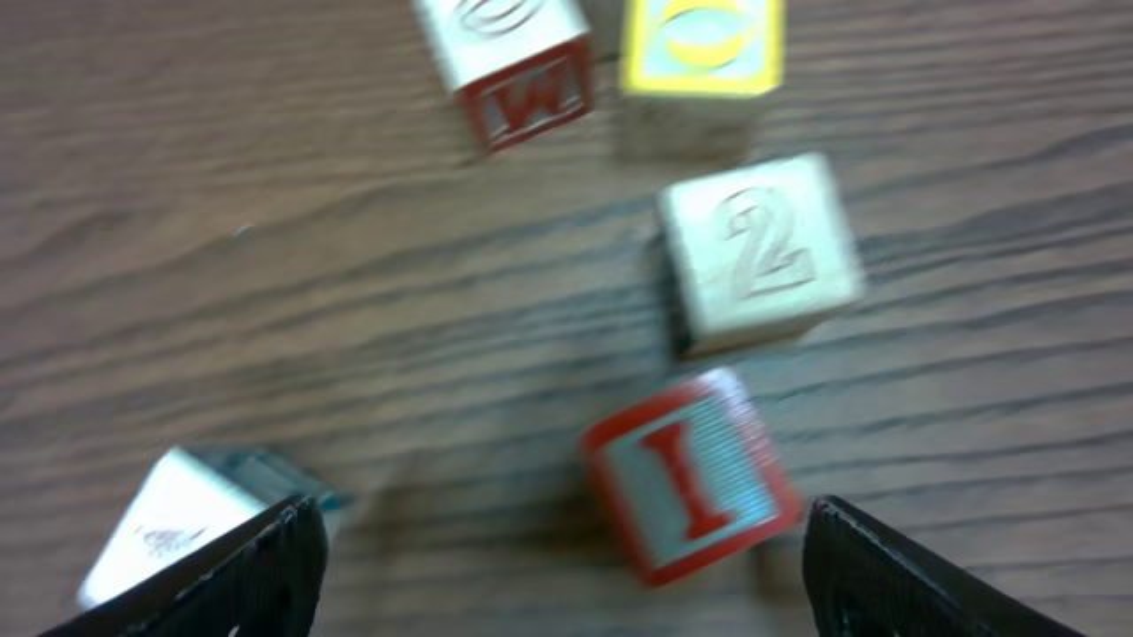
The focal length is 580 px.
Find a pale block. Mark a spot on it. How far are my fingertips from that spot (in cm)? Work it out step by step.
Where the fingertips would meet: pixel (560, 527), depth ≈ 9.5 cm
Pale block: pixel (701, 55), depth ≈ 11.6 cm
Forward = object depth - fingertip depth = 11.6 - 9.5 = 2.1 cm
Right of the fingertips ≈ 2.9 cm
Down from the fingertips ≈ -8.8 cm
Total distance = sqrt(forward^2 + right^2 + down^2) = sqrt(2.1^2 + 2.9^2 + (-8.8)^2) = 9.5 cm
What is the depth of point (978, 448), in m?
0.122
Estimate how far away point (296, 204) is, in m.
0.155
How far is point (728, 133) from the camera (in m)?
0.127
